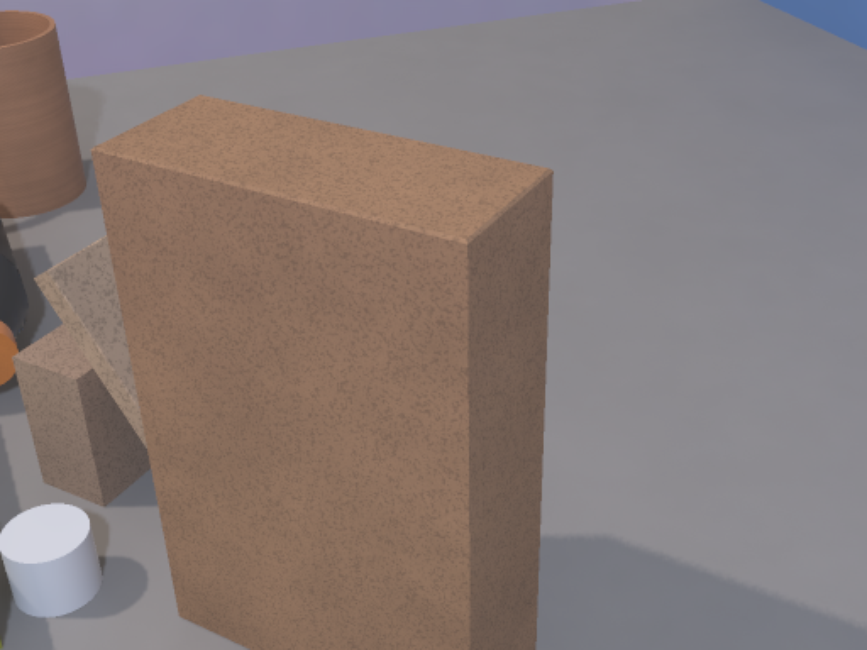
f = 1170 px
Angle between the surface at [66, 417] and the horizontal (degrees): 90
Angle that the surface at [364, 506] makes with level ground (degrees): 90
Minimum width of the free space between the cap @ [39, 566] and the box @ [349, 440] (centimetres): 3.4
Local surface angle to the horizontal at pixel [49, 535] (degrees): 0
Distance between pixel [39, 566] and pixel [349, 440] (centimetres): 14.6
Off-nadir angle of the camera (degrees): 58
